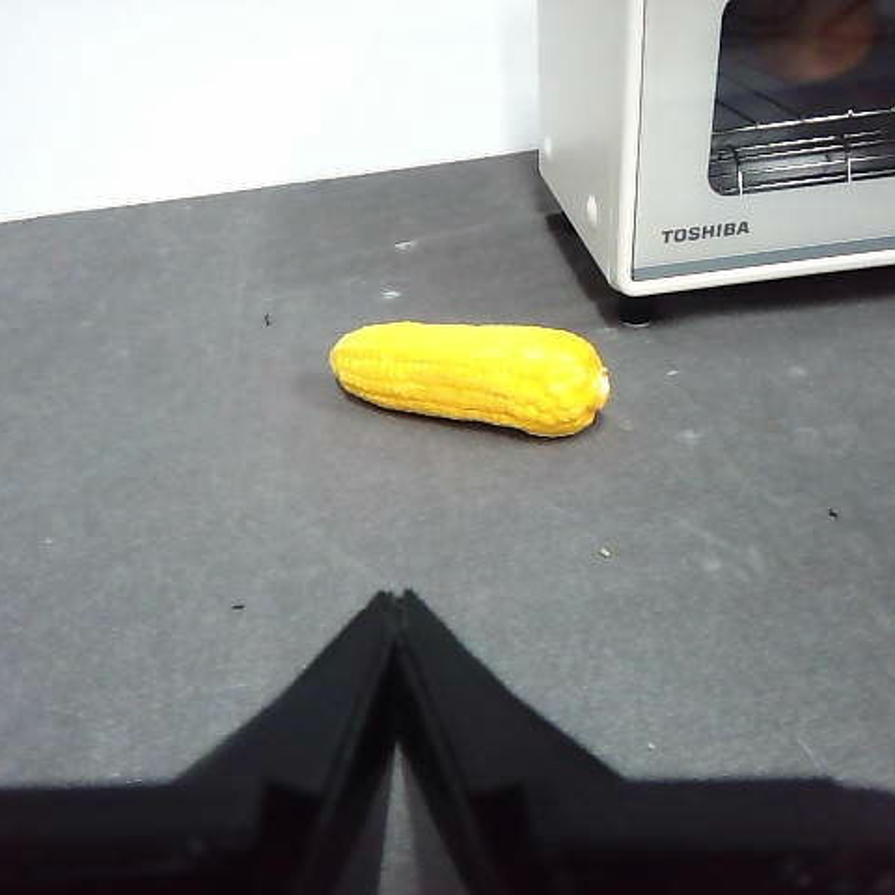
whats the distance to the potato at x=826, y=36 from the gripper fingers
A rough figure will do. Tell me briefly. -> The potato at x=826, y=36 sits 14 inches from the gripper's fingertips.
